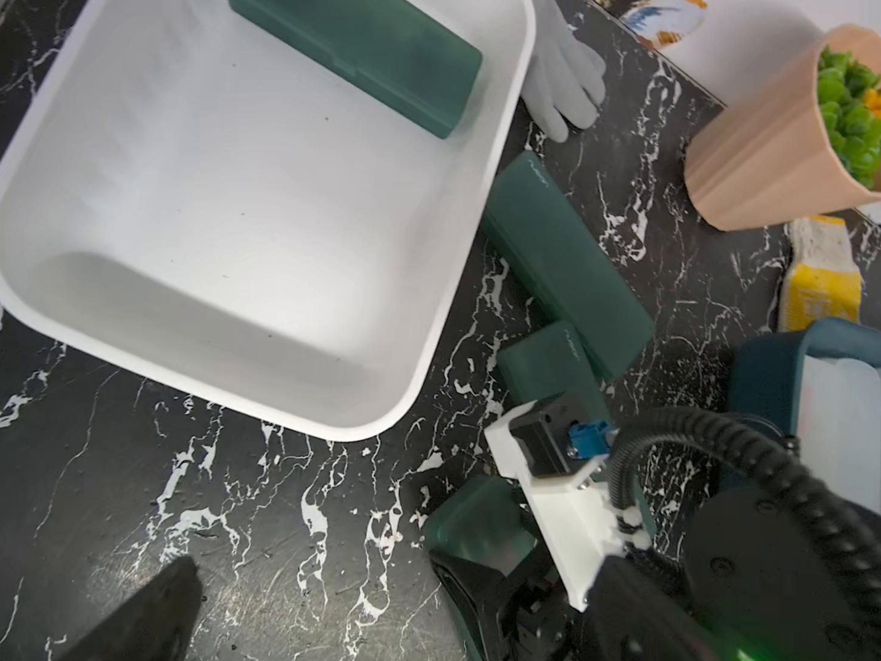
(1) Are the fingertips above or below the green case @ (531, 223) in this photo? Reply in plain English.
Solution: In the photo, the fingertips are below the green case @ (531, 223).
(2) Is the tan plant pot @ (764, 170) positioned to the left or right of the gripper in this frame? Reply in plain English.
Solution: The side of the gripper that the tan plant pot @ (764, 170) is on is the right.
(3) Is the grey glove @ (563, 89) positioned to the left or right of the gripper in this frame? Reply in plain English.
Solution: The side of the gripper that the grey glove @ (563, 89) is on is the right.
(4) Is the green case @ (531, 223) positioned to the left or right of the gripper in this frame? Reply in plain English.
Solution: The side of the gripper that the green case @ (531, 223) is on is the right.
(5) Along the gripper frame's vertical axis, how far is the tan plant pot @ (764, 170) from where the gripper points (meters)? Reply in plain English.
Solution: The up/down offset of the tan plant pot @ (764, 170) from the tool axis, in the tool frame, is 0.060 m up.
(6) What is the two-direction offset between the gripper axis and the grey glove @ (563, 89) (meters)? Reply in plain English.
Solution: To line the gripper up with the grey glove @ (563, 89) in its own frame, it should move 0.151 m right and 0.119 m up.
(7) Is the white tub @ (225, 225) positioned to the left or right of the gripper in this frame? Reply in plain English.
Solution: The side of the gripper that the white tub @ (225, 225) is on is the left.
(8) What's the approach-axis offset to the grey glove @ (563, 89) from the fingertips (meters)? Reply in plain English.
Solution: The fingertips would come level with the grey glove @ (563, 89) after a forward move of 0.369 m.
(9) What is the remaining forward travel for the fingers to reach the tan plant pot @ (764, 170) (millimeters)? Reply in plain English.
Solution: Moving straight along its axis, the tool tip reaches the level of the tan plant pot @ (764, 170) after 309 mm.
